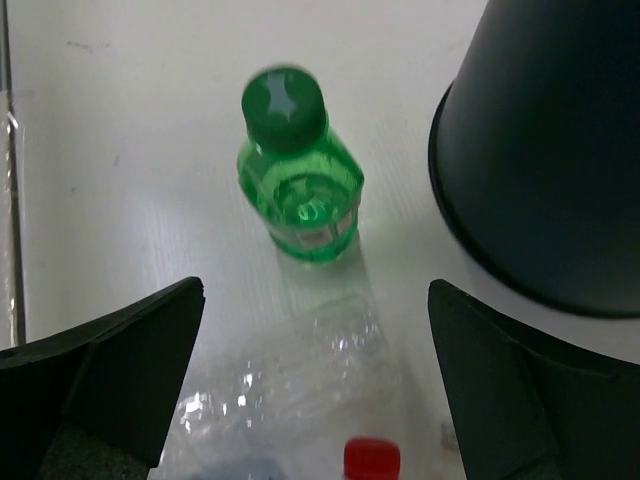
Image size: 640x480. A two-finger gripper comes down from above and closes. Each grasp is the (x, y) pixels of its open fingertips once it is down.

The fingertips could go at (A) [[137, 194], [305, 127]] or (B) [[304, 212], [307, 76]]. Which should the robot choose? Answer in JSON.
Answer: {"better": "B", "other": "finger_hits_object"}

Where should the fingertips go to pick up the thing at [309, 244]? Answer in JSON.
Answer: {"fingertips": [[206, 175], [371, 104]]}

